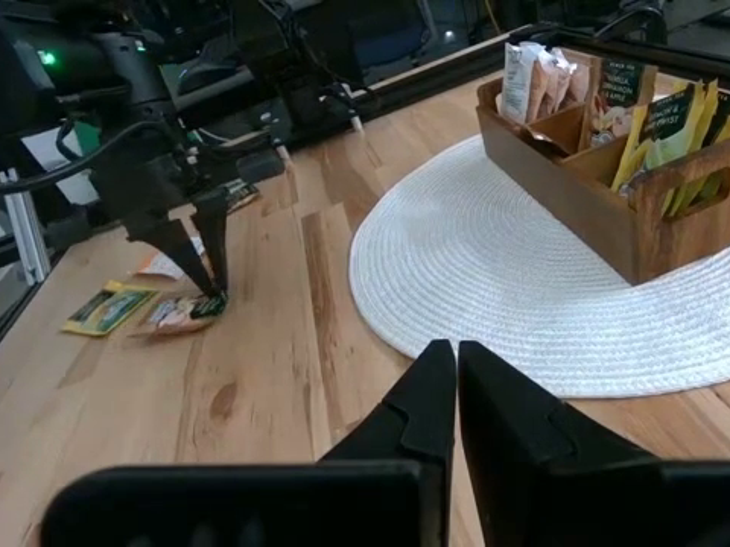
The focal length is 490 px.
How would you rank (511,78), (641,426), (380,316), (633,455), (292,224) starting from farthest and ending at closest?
(292,224) > (511,78) > (380,316) > (641,426) > (633,455)

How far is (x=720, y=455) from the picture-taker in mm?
184

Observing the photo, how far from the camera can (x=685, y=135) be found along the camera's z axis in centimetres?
25.1

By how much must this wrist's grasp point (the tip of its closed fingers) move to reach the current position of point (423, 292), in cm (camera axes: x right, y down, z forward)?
(1.9, -0.6, 22.9)

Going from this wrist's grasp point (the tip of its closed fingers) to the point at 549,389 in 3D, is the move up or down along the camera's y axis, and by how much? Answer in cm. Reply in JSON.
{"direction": "down", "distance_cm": 3.8}

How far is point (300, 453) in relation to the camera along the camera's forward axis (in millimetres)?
266

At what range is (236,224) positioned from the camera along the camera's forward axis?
1.807 feet

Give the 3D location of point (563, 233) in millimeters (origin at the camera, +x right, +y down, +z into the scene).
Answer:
(137, -28, 330)

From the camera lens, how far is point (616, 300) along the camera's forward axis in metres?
0.266

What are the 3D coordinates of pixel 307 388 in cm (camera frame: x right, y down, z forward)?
(-3.3, 6.9, 30.3)

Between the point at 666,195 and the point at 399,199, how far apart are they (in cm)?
25.3

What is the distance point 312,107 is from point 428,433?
660 millimetres

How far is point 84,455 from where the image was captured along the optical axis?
0.331 metres

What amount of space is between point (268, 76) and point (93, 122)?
33.9 centimetres

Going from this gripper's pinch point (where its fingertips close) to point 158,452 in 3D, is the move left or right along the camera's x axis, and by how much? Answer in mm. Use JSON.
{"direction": "left", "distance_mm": 143}

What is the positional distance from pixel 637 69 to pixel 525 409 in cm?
32.4

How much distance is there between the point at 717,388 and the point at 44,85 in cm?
39.1

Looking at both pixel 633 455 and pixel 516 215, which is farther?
pixel 516 215

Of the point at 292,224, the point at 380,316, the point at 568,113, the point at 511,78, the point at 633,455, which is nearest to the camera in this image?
the point at 633,455

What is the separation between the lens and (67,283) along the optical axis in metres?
0.585

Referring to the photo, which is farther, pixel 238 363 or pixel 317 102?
pixel 317 102

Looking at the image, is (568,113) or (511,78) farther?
(511,78)

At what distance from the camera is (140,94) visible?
0.360 m

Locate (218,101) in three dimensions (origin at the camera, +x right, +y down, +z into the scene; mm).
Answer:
(-265, -315, 938)

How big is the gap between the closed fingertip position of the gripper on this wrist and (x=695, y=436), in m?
0.152

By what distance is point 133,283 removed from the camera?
1.699 feet

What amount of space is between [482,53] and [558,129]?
404mm
